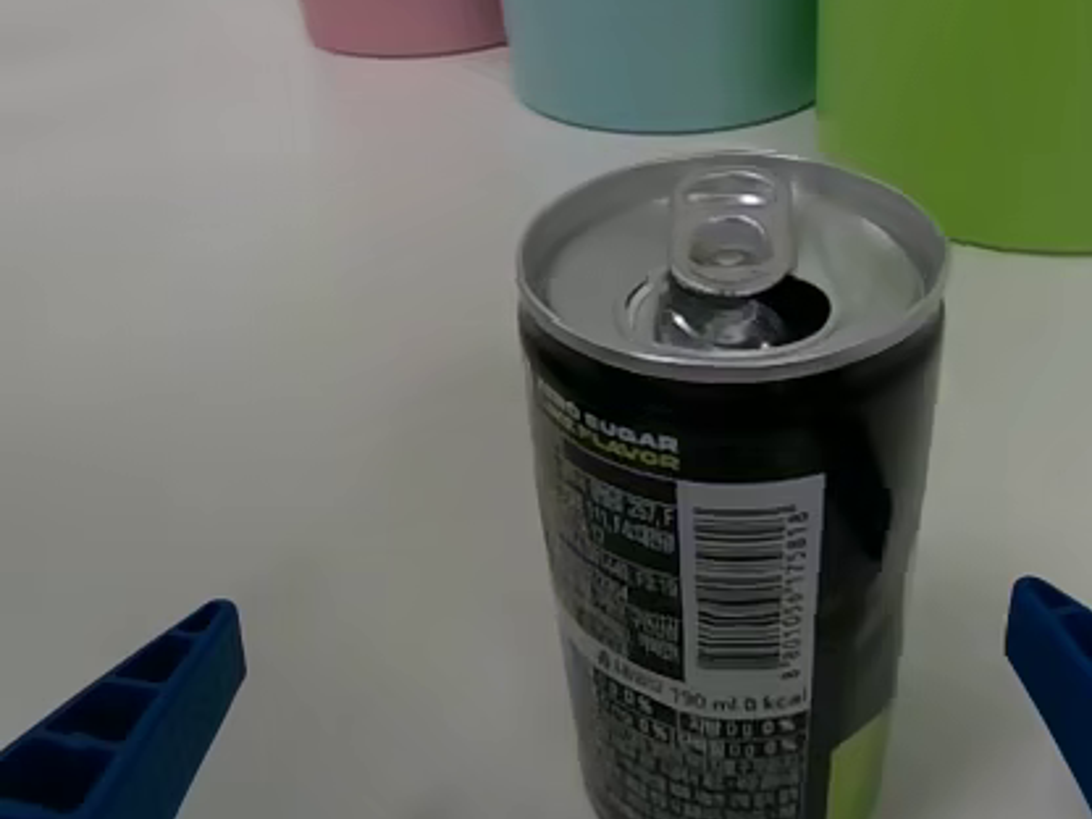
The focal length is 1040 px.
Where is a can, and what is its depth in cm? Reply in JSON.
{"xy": [733, 416], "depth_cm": 10.9}
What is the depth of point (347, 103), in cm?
46.9
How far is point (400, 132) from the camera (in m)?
0.435
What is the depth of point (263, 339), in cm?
30.6
